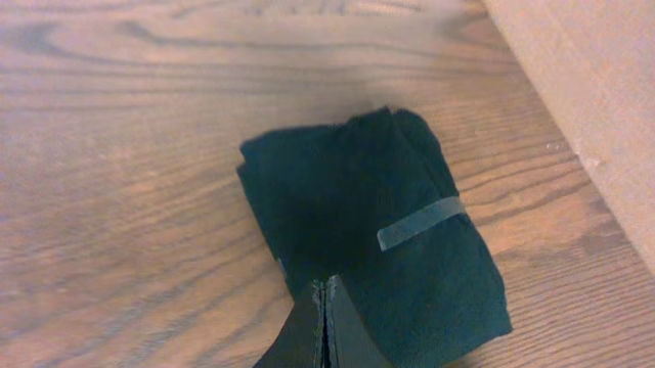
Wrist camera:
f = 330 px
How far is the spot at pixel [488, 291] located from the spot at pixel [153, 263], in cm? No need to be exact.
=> 21 centimeters
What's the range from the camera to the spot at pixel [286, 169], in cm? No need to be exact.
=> 22 centimeters
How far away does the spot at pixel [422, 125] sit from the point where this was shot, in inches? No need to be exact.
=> 10 inches
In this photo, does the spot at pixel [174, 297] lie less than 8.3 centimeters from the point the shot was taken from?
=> Nope
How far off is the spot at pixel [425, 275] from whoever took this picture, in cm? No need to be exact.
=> 20 centimeters
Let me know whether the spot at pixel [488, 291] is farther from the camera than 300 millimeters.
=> Nope
